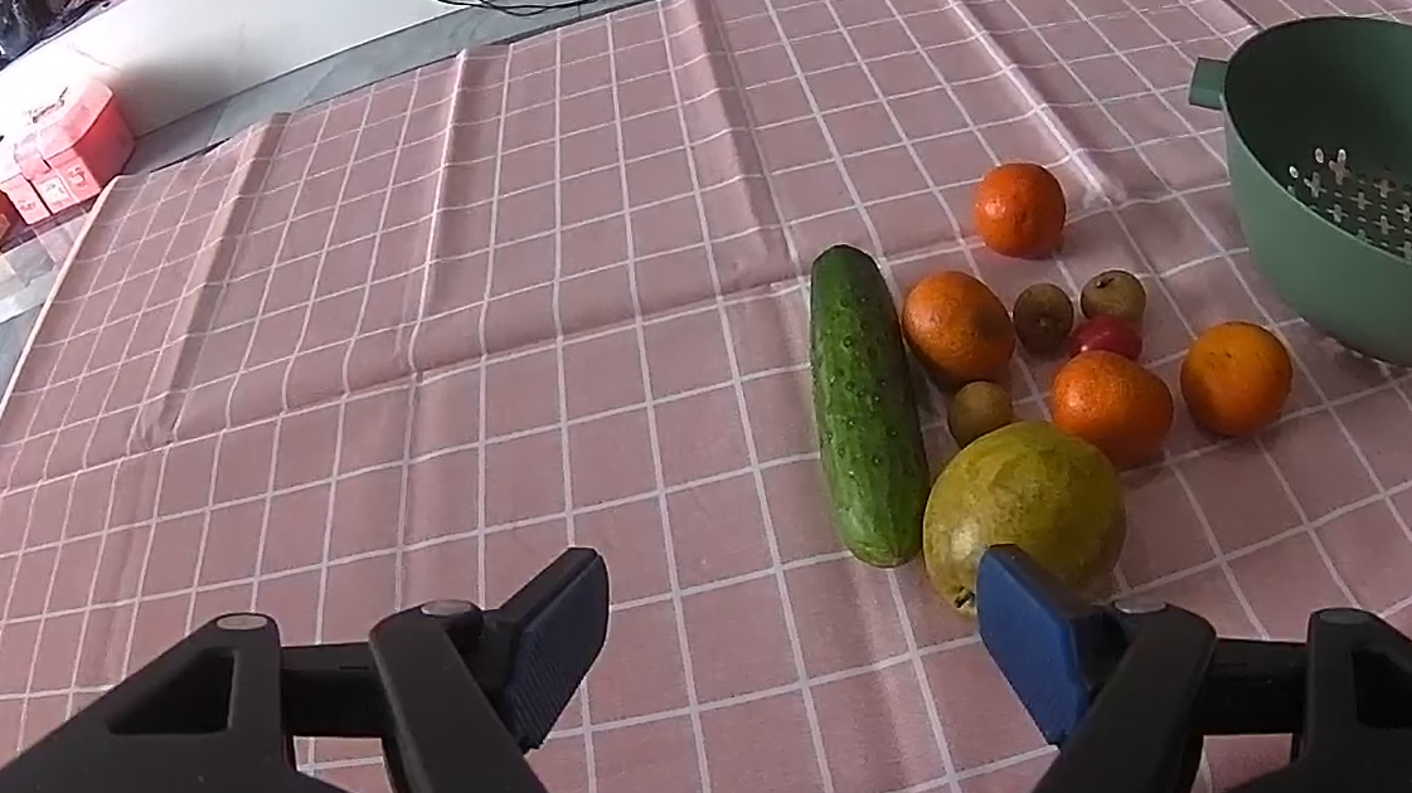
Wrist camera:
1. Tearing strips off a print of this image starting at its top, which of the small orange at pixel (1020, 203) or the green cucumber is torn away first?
the small orange
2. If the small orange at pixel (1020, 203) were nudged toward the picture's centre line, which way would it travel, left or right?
left
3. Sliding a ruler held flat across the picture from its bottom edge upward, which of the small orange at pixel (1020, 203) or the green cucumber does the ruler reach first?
the green cucumber
